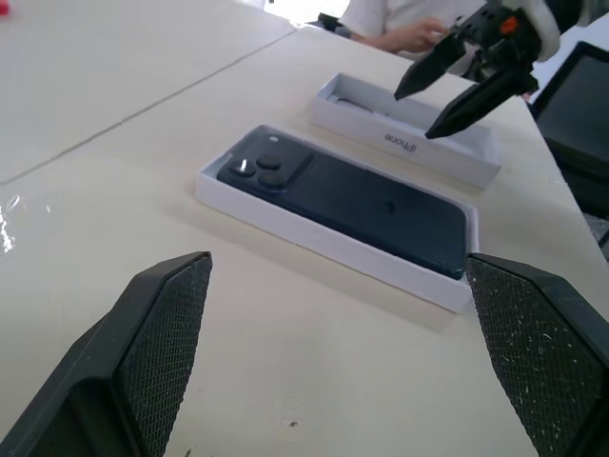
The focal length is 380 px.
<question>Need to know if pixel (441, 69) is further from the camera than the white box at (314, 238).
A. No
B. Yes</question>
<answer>B. Yes</answer>
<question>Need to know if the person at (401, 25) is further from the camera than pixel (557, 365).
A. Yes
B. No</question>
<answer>A. Yes</answer>
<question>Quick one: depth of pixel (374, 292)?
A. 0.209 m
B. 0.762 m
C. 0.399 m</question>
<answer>A. 0.209 m</answer>
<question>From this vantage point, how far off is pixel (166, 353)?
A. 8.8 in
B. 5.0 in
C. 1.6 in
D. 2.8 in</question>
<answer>D. 2.8 in</answer>
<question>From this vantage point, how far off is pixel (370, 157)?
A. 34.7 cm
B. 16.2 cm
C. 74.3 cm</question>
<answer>A. 34.7 cm</answer>
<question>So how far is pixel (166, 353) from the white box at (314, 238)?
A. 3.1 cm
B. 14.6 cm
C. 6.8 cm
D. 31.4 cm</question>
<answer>B. 14.6 cm</answer>
